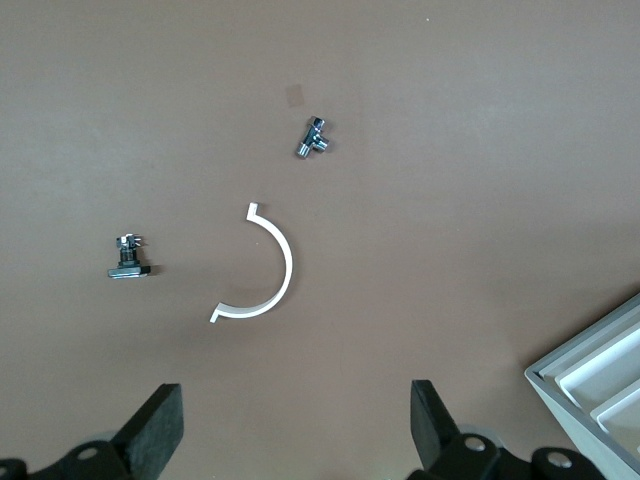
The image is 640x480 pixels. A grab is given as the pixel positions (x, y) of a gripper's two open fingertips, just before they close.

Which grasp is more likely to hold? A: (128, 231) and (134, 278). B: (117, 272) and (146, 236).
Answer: A

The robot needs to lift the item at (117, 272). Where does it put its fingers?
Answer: [[119, 230], [143, 283]]

